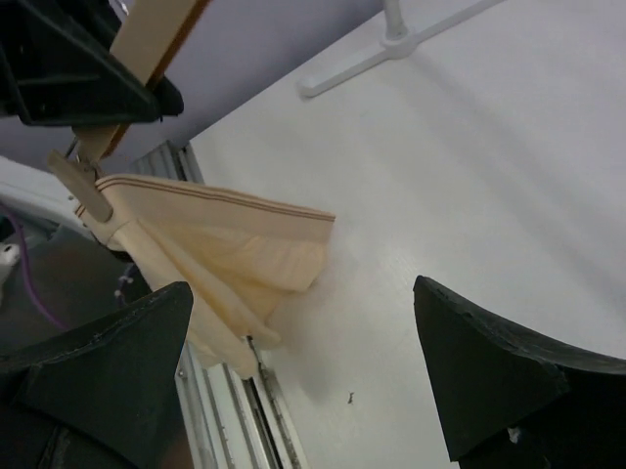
Please tell me the depth of the spot at x=541, y=23 as seen from the camera.
22.4 inches
camera to the spot at x=124, y=285 distance pls
24.7 inches
Give me the depth of the spot at x=114, y=30.
8.7 inches
What distance separates the spot at x=79, y=54 from the camera?
8.0 inches
